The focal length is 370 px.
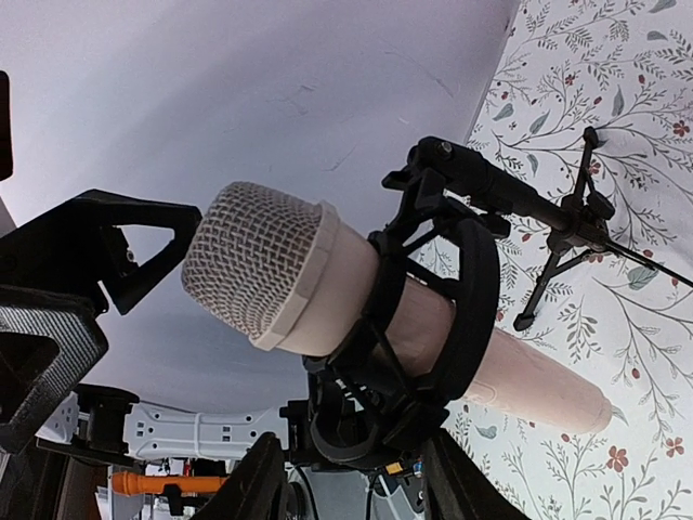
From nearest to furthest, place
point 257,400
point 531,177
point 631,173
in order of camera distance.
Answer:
1. point 631,173
2. point 531,177
3. point 257,400

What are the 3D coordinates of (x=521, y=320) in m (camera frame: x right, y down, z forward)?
(0.152, 0.054, 0.297)

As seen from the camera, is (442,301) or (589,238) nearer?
(442,301)

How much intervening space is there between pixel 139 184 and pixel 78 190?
88 mm

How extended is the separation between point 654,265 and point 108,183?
0.563 metres

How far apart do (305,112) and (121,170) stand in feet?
0.814

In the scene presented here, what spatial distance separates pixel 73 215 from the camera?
148 millimetres

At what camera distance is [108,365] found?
0.499 meters

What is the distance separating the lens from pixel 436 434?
0.086 meters

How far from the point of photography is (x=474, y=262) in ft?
0.313

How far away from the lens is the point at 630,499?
0.167m

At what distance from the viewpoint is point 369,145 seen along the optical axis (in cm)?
48.7

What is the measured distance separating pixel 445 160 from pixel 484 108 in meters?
0.326

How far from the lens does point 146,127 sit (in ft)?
1.269

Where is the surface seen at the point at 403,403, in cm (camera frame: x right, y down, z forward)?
(1.4, 3.8, 9.1)

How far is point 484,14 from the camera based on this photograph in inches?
17.39

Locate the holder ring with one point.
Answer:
[468, 309]

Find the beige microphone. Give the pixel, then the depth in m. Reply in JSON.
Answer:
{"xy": [284, 272], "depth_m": 0.094}

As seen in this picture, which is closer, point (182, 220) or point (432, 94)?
point (182, 220)
